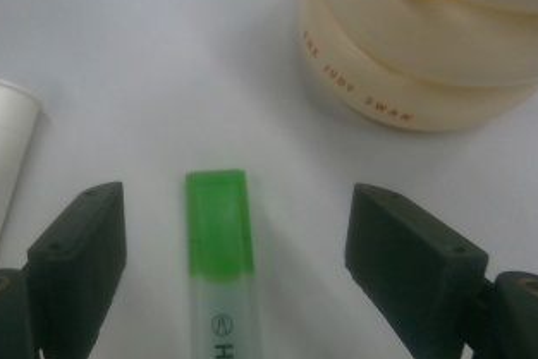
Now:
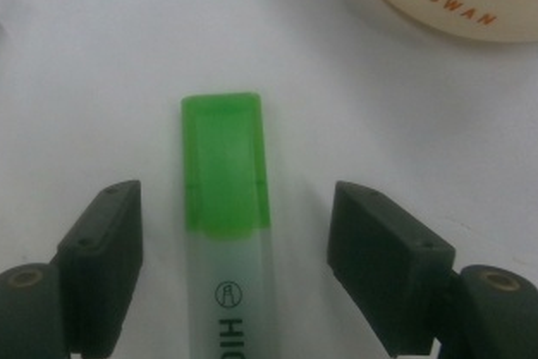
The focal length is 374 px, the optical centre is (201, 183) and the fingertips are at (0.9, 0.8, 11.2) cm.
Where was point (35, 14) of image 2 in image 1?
[74, 109]
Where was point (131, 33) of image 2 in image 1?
[147, 123]
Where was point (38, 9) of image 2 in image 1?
[77, 105]
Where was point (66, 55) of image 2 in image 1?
[97, 140]
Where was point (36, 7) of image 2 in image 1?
[76, 104]
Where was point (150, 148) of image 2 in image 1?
[161, 211]
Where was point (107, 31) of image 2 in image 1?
[129, 122]
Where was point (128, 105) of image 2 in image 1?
[144, 178]
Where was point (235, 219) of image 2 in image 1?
[226, 265]
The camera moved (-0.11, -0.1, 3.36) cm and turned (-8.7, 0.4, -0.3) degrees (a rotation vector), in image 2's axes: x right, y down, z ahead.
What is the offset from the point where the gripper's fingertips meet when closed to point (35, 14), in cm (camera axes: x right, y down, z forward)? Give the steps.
Same point in image 1: (74, 109)
Lens distortion: small
With the camera's turn undone = (74, 109) rotated by (8.7, -0.4, 0.3) degrees = (66, 47)
Parallax in y = 47 - 14 = 33 px
Pixels from centre = 47 - 183 = -136 px
Depth = (focal length × move down - pixels from centre × move ahead) / parallax = (374 × (-0.1) - (-136) × 3.36) / 33 = (-37.4 - (-456.96)) / 33 = 419.56 / 33 = 12.7 cm
Right of the camera = (x - centre x) × depth / focal length = (35 - 201) × 12.7 / 374 = -5.6 cm
Down from the camera = (y - centre y) × depth / focal length = (14 - 183) × 12.7 / 374 = -5.7 cm
Offset = (right, down, depth) - fingertips = (-5.6, -5.7, 12.7) - (0.9, 0.8, 11.2) = (-6.5, -6.5, 1.5) cm
If I closed now, would that point be between the fingertips? no
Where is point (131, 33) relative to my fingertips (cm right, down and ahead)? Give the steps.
Same point in image 1: (147, 123)
Lens distortion: small
With the camera's turn undone = (147, 123) rotated by (8.7, -0.4, 0.3) degrees = (143, 62)
Parallax in y = 62 - 33 = 29 px
Pixels from centre = 62 - 183 = -121 px
Depth = (focal length × move down - pixels from centre × move ahead) / parallax = (374 × (-0.1) - (-121) × 3.36) / 29 = (-37.4 - (-406.56)) / 29 = 369.16 / 29 = 12.7 cm
Right of the camera = (x - centre x) × depth / focal length = (131 - 201) × 12.7 / 374 = -2.4 cm
Down from the camera = (y - centre y) × depth / focal length = (33 - 183) × 12.7 / 374 = -5.1 cm
Offset = (right, down, depth) - fingertips = (-2.4, -5.1, 12.7) - (0.9, 0.8, 11.2) = (-3.3, -5.9, 1.5) cm
If I closed now, would that point be between the fingertips? no
